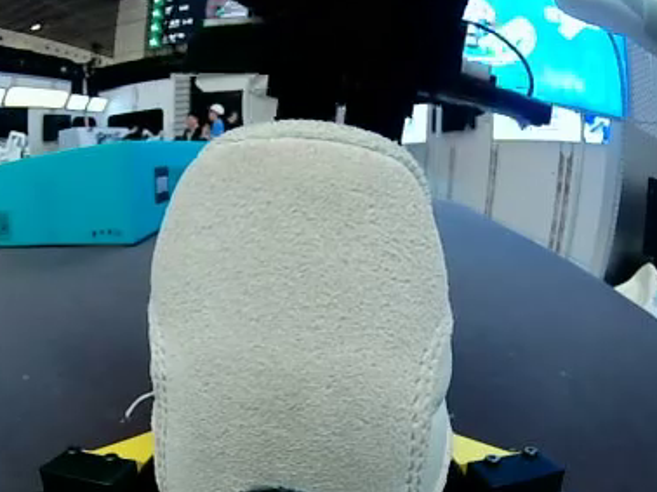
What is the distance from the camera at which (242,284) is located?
0.062 meters

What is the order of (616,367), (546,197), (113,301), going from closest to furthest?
(616,367) < (113,301) < (546,197)

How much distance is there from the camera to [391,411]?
58 mm

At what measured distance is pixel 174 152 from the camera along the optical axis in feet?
1.836

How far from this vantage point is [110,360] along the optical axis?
0.188m

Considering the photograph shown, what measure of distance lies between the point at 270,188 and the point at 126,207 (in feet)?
1.451

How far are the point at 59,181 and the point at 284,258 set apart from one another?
512 millimetres

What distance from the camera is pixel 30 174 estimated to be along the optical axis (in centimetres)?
40.3

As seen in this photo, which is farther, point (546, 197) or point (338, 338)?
point (546, 197)

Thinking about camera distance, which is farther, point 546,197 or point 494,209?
point 494,209

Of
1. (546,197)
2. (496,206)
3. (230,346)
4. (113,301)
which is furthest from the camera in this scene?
(496,206)

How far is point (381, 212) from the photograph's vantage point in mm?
66

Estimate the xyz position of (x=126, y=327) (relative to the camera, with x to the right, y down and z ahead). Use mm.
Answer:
(-145, 56, 231)

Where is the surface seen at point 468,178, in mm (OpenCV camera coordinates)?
(1992, -1001, 4943)

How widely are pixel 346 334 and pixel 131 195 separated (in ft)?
1.497

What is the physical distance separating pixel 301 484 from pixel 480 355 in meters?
0.205

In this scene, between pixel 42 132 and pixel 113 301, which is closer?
pixel 113 301

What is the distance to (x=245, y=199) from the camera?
0.065 metres

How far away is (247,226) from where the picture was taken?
64 millimetres

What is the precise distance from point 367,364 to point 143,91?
264.26 inches

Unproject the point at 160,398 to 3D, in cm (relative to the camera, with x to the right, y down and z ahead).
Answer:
(-3.2, 2.9, 6.0)

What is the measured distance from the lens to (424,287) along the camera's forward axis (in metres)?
0.065
